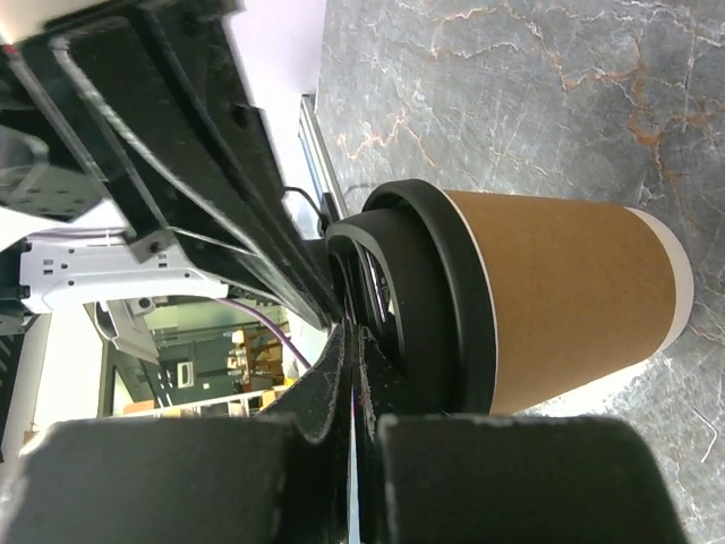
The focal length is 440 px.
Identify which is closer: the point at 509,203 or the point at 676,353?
the point at 509,203

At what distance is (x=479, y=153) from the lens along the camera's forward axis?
0.869ft

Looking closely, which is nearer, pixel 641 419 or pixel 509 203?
pixel 509 203

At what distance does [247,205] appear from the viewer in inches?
6.22

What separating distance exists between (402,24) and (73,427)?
14.87 inches

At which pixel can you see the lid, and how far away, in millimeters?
[419, 294], 111 millimeters

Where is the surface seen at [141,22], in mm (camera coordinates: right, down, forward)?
(-71, -81, 142)

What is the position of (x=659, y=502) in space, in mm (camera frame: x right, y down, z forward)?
(21, 16, 30)

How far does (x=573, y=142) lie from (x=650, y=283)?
0.085m

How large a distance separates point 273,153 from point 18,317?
1.347 feet

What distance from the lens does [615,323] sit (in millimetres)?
128

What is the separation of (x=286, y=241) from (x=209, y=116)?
51mm

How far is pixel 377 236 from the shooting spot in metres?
0.121

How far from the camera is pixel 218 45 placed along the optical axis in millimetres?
153

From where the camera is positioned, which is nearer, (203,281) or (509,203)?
(509,203)

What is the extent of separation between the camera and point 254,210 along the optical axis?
15.8 centimetres

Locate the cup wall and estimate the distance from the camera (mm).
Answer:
[565, 302], 118 mm

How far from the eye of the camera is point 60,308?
448mm

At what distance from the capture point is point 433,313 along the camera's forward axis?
11.1cm
